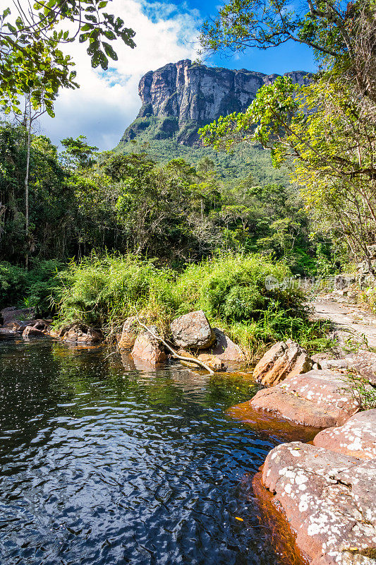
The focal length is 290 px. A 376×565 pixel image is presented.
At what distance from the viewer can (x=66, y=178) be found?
19.2 meters

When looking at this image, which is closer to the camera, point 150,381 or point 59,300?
point 150,381

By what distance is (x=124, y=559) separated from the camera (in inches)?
83.3

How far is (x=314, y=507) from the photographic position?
2273mm

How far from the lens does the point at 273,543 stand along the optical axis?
88.3 inches

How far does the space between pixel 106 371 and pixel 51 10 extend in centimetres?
639

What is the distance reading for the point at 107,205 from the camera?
1962 cm

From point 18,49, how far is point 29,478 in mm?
3845

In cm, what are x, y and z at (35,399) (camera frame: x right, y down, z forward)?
(-265, 203, 511)

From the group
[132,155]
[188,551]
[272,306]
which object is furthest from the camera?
[132,155]

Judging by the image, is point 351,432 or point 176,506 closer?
point 176,506

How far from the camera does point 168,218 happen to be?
65.0ft

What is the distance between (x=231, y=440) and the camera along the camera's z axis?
3.81 meters

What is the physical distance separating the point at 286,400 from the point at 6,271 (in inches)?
548

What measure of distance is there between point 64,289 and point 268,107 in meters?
9.30

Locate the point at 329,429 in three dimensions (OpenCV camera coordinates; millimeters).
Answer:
(1692, 1755, 3529)

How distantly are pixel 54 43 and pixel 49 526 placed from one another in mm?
4041

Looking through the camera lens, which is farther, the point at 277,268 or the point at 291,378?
the point at 277,268

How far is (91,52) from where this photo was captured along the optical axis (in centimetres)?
212

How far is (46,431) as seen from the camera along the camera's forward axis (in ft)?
13.0

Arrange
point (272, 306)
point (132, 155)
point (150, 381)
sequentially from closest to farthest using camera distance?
point (150, 381)
point (272, 306)
point (132, 155)

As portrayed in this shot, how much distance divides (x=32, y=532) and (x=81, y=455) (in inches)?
44.3

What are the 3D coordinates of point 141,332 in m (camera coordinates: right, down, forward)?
(-1.42, 1.52, 8.98)
